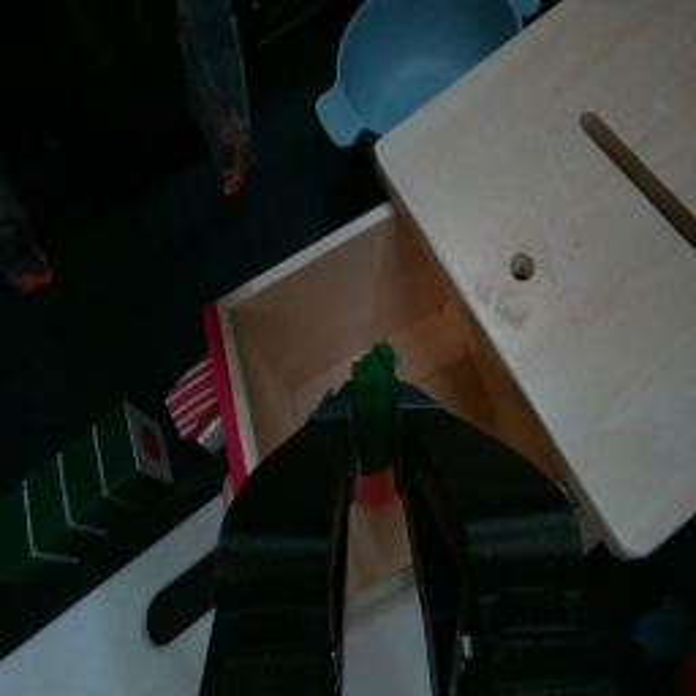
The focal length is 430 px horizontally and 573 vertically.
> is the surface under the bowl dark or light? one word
Dark
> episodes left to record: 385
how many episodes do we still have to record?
There are 385 episodes left to record.
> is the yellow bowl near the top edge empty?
The bowl near the top edge is blue, not yellow, and it looks empty.
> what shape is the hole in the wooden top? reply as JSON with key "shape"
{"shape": "round"}
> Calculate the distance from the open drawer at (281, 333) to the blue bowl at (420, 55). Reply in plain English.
Around 181mm, point to point.
